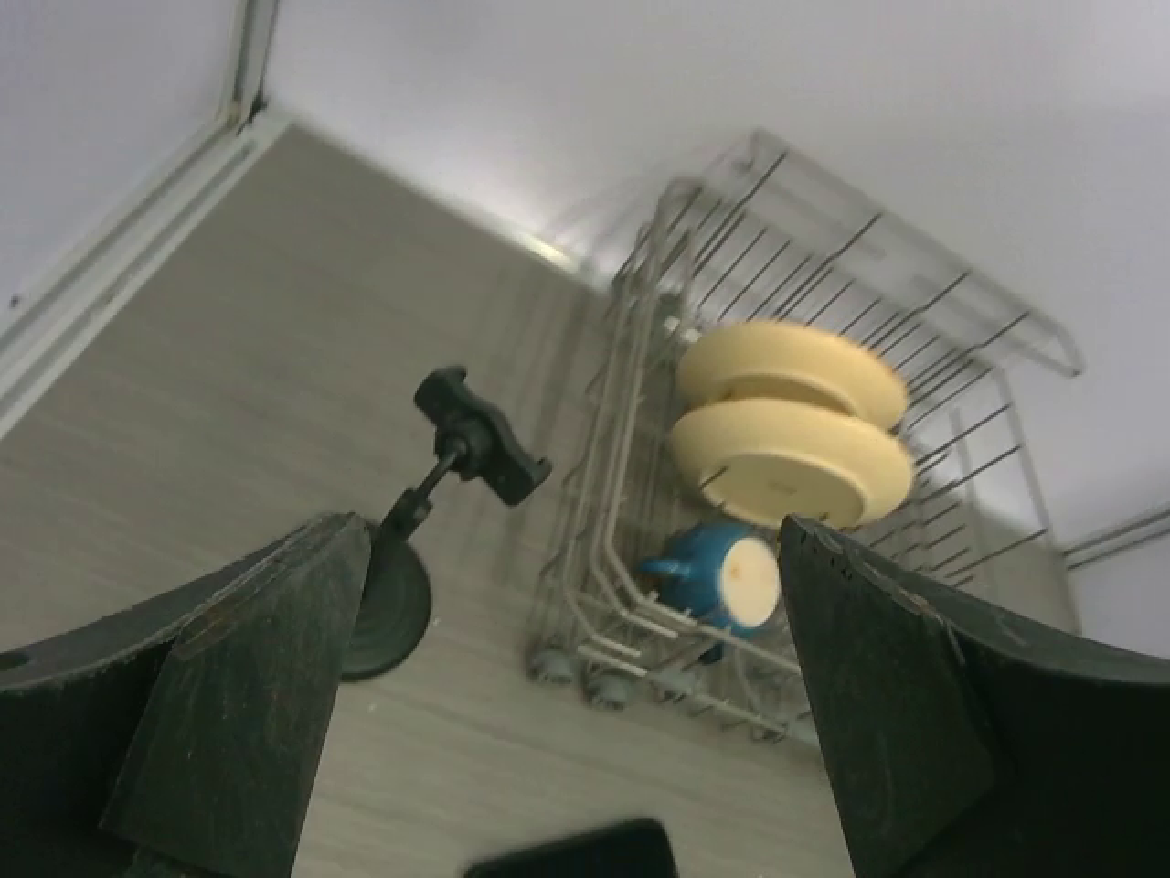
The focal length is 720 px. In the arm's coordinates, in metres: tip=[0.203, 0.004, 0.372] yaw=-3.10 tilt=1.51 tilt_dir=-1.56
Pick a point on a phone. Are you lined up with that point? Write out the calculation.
Phone: at (631, 849)
Going straight down, the gripper lands at: (275, 805)
Error right in the picture ≈ 0.232 m
Error up in the picture ≈ -0.011 m
Picture right, in the arm's axes = (cos(yaw), sin(yaw)) = (cos(-3.10), sin(-3.10)) = (-0.999, -0.042)
Picture up, in the arm's axes = (-sin(yaw), cos(yaw)) = (0.042, -0.999)
Move = error right · picture right + error up · picture up = 0.232 · (-0.999, -0.042) + (-0.011) · (0.042, -0.999) = (-0.232, 0.001) m
Goal = tip + move = (0.203, 0.004) + (-0.232, 0.001) = (-0.029, 0.005) m
Length of the move = √((-0.232)² + 0.001²) = 0.232 m
Lined up (within 0.02 m)? 0.232 ≥ 0.02, so no
